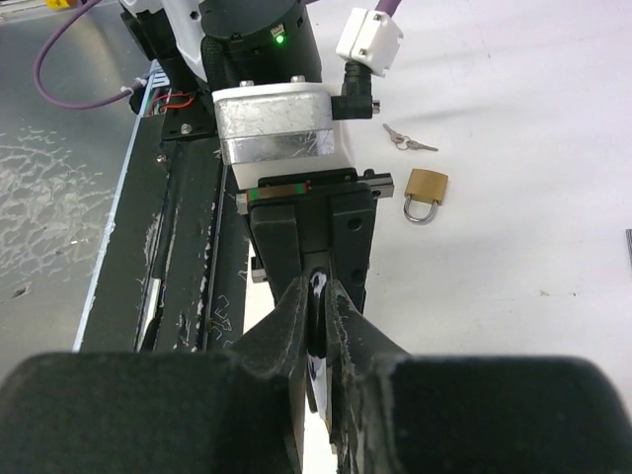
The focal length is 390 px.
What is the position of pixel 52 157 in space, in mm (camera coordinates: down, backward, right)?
(-113, -512, -357)

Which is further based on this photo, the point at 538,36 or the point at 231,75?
the point at 538,36

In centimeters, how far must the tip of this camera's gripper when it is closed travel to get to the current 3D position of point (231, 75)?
13.0

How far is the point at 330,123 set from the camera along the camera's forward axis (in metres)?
0.141

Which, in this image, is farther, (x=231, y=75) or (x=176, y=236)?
(x=176, y=236)

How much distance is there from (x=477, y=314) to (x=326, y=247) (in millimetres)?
185

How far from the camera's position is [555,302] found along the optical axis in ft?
1.067

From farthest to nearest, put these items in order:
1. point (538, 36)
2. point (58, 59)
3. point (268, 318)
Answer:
point (58, 59), point (538, 36), point (268, 318)

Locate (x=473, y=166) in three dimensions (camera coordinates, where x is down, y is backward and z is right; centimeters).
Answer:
(-7.8, -40.2, 16.1)

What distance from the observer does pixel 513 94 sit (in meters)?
0.438

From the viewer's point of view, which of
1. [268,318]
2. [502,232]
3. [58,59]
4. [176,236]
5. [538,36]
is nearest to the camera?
[268,318]

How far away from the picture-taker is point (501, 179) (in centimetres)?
38.9

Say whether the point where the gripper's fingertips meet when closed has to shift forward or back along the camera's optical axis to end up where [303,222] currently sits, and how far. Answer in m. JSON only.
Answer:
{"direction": "forward", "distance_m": 0.050}

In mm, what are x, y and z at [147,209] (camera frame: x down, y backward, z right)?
(-36, -439, -196)

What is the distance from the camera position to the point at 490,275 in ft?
1.133

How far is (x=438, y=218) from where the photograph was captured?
380 millimetres

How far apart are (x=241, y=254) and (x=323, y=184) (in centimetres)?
24.4

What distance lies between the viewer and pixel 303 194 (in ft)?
0.615

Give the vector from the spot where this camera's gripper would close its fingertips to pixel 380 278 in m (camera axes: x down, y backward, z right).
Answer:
(0.016, -0.211, 0.058)

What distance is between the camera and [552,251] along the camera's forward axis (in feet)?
1.136

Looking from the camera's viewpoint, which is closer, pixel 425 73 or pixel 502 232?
pixel 502 232

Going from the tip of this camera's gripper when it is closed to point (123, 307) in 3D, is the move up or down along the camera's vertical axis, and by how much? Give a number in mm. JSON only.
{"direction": "down", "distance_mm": 48}

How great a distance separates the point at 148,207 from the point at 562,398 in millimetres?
465

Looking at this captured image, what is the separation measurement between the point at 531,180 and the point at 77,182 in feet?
1.724

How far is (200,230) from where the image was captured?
0.419 metres

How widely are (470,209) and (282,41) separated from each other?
25.9 centimetres

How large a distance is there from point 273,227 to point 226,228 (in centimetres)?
26.1
